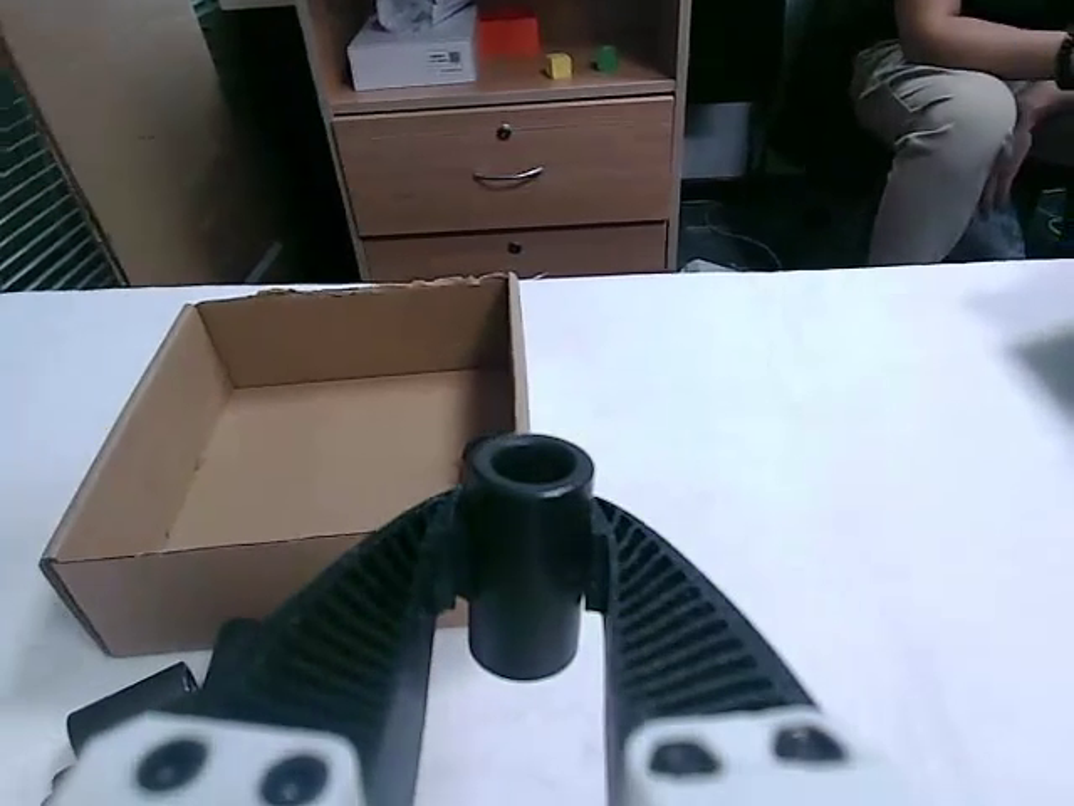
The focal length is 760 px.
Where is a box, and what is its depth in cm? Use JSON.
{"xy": [289, 418], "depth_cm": 34.3}
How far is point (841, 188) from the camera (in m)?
1.57
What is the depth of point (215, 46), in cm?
118.8
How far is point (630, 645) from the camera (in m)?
0.10
